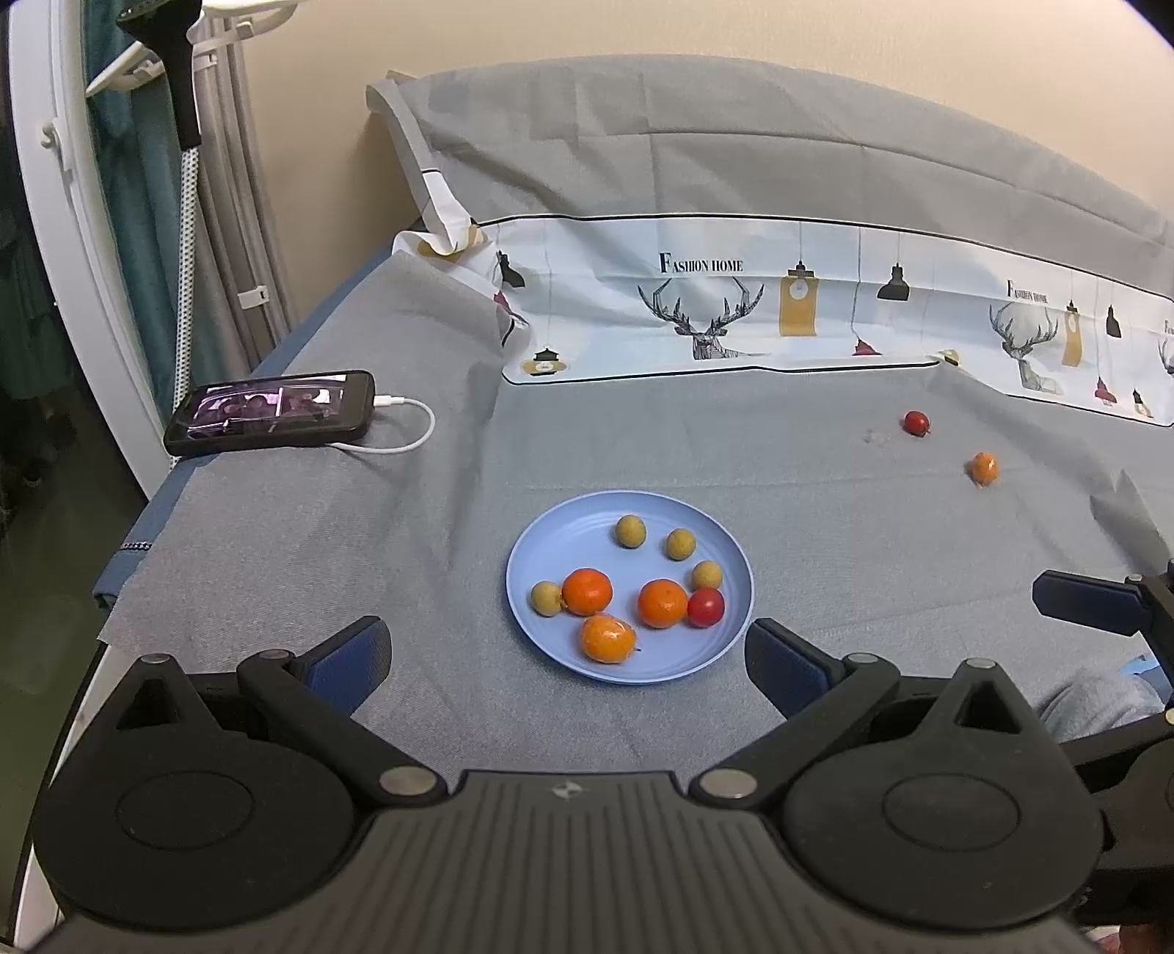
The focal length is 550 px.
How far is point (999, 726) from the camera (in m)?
0.066
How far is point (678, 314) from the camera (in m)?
0.767
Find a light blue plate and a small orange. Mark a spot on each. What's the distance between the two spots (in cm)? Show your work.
Light blue plate: pixel (569, 538), depth ≈ 47.8 cm
Small orange: pixel (588, 588), depth ≈ 41.2 cm
Gap in the image plane ≈ 3.6 cm
Depth gap = 47.8 - 41.2 = 6.6 cm
Distance = √(gap in the image plane² + depth gap²) = √(3.6² + 6.6²) = 7.5 cm
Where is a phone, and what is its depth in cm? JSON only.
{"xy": [303, 409], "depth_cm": 35.5}
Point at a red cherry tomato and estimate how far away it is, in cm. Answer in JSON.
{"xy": [706, 607], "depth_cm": 40.2}
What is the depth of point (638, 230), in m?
0.697
